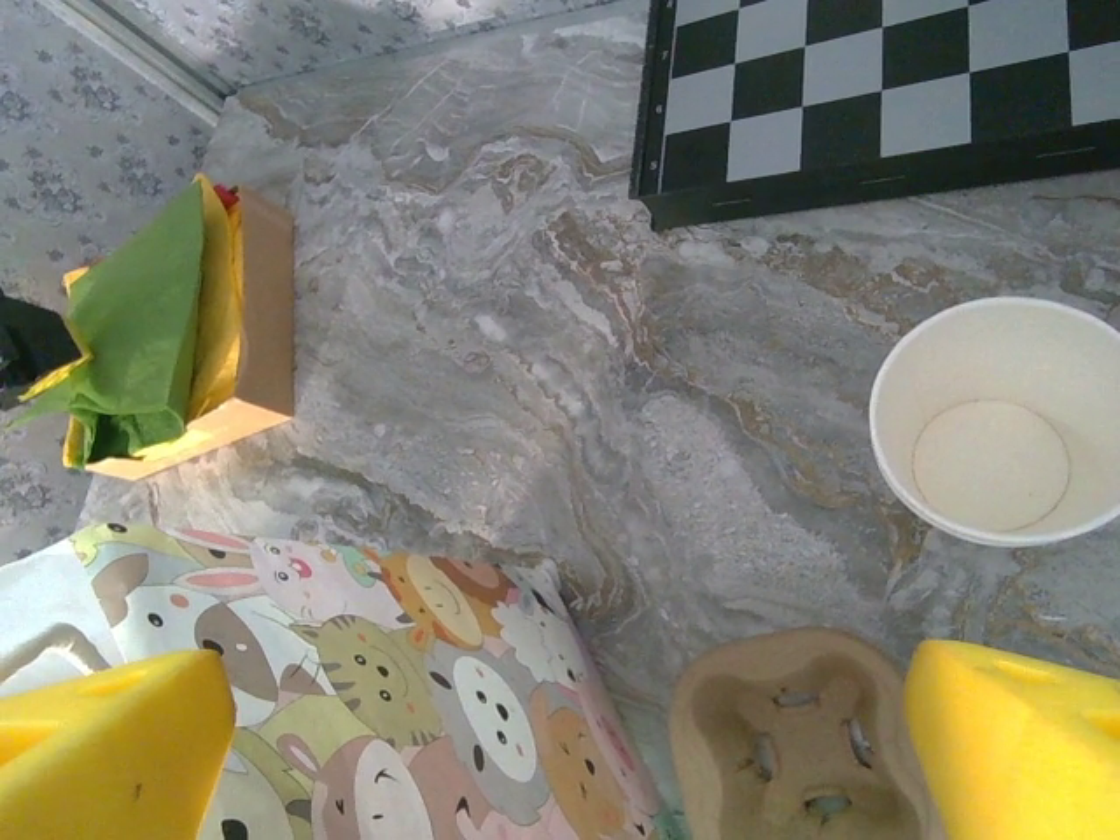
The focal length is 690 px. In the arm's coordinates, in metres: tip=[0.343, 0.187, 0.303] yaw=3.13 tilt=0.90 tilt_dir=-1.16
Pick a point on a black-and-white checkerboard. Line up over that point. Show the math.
Black-and-white checkerboard: at (783, 86)
Going straight down, the gripper lands at: (829, 672)
Gap right in the image ≈ 0.024 m, ignoring height (the point only appears left of the landing spot because of the viewpoint)
Gap up in the image ≈ 0.310 m
Image right, in the arm's axes = (cos(yaw), sin(yaw)) = (cos(3.13), sin(3.13)) = (-1.000, 0.012)
Image up, in the arm's axes = (-sin(yaw), cos(yaw)) = (-0.012, -1.000)
Move = gap right × image right + gap up × image up = 0.024 × (-1.000, 0.012) + 0.310 × (-0.012, -1.000) = (-0.028, -0.310) m
Target = tip + move = (0.343, 0.187) + (-0.028, -0.310) = (0.315, -0.123) m
Distance to move = √((-0.028)² + (-0.310)²) = 0.311 m
Lined up to begin with (within 0.02 m)? 0.311 ≥ 0.02, so no
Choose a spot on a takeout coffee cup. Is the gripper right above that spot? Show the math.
Takeout coffee cup: at (998, 394)
Going straight down, the gripper lands at: (829, 672)
Gap right in the image ≈ 0.090 m
Gap up in the image ≈ 0.116 m
Image right, in the arm's axes = (cos(yaw), sin(yaw)) = (cos(3.13), sin(3.13)) = (-1.000, 0.012)
Image up, in the arm's axes = (-sin(yaw), cos(yaw)) = (-0.012, -1.000)
Move = gap right × image right + gap up × image up = 0.090 × (-1.000, 0.012) + 0.116 × (-0.012, -1.000) = (-0.091, -0.115) m
Target = tip + move = (0.343, 0.187) + (-0.091, -0.115) = (0.252, 0.072) m
Distance to move = √((-0.091)² + (-0.115)²) = 0.147 m
Lined up (within 0.02 m)? 0.147 ≥ 0.02, so no
